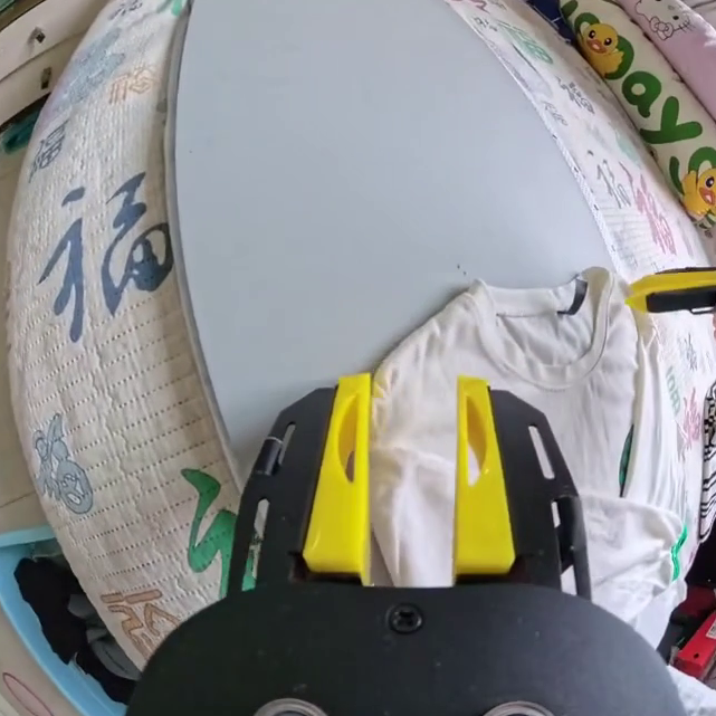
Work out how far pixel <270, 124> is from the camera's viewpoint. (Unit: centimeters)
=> 21.9 centimeters
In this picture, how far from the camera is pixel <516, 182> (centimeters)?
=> 29.2 centimeters
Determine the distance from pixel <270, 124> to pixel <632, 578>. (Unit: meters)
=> 0.660 meters
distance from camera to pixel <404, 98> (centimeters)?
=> 26.8 centimeters
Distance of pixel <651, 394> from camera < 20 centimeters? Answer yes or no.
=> no
